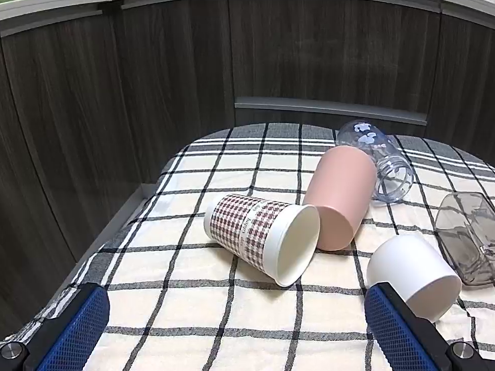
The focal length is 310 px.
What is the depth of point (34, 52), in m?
0.559
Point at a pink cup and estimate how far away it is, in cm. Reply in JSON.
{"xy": [342, 183], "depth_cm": 29.5}
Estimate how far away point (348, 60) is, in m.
0.753
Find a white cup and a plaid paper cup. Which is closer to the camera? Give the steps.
White cup: at (407, 263), depth ≈ 20.7 cm
Plaid paper cup: at (275, 236), depth ≈ 23.8 cm
Comparison: 20.7 < 23.8
Closer: white cup
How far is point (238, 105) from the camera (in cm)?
90.5
